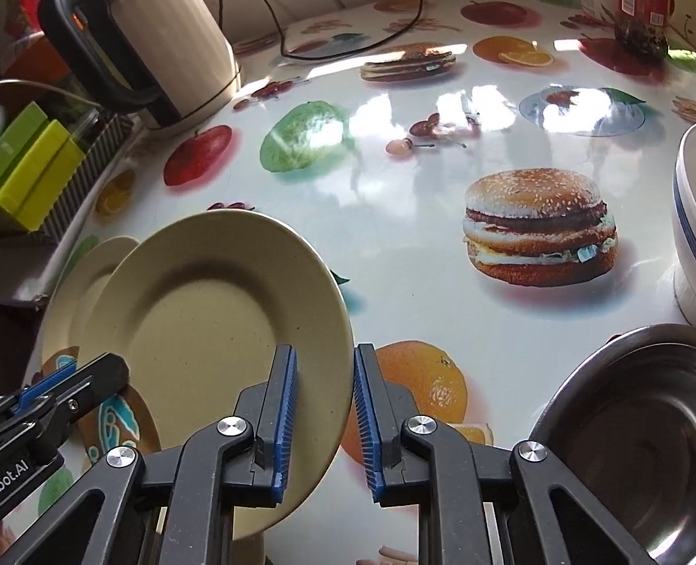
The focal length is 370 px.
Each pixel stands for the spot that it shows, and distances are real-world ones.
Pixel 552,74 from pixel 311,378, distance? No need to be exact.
31 cm
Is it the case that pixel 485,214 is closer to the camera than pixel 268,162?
yes
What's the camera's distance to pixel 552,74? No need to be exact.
24 cm
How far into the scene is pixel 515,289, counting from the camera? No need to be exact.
17 cm
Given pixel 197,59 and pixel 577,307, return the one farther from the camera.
pixel 197,59
